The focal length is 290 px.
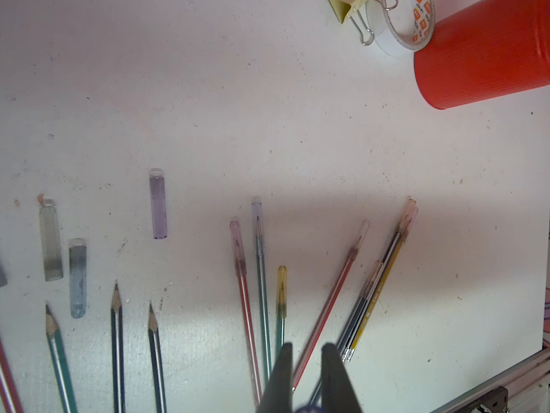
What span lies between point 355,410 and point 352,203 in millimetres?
279

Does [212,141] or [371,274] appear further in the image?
[371,274]

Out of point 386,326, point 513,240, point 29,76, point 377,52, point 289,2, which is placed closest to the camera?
point 29,76

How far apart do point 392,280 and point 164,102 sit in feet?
1.045

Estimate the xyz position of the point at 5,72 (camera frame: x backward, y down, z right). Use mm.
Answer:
(-208, -82, -174)

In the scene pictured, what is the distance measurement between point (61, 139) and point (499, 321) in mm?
655

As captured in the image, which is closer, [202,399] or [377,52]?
[202,399]

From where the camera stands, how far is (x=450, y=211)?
409mm

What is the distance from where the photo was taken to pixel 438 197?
0.395 metres

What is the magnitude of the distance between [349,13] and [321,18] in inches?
1.18

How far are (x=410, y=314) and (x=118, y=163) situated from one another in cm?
37.8

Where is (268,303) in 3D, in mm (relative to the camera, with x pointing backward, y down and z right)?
(-297, 90, -4)

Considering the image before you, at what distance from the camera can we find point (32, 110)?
215 millimetres

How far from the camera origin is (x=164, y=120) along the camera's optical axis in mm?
248

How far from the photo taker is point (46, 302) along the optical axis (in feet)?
0.746

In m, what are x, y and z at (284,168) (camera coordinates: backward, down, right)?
(-0.294, -0.036, 0.011)

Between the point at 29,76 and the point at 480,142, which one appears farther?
the point at 480,142

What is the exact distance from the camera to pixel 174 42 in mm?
246

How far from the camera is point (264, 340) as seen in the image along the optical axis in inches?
11.69

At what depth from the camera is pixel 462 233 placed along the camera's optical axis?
1.390 ft

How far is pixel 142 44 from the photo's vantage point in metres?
0.237

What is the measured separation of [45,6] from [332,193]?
0.883 ft

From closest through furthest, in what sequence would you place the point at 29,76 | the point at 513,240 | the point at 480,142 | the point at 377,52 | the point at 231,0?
the point at 29,76 < the point at 231,0 < the point at 377,52 < the point at 480,142 < the point at 513,240
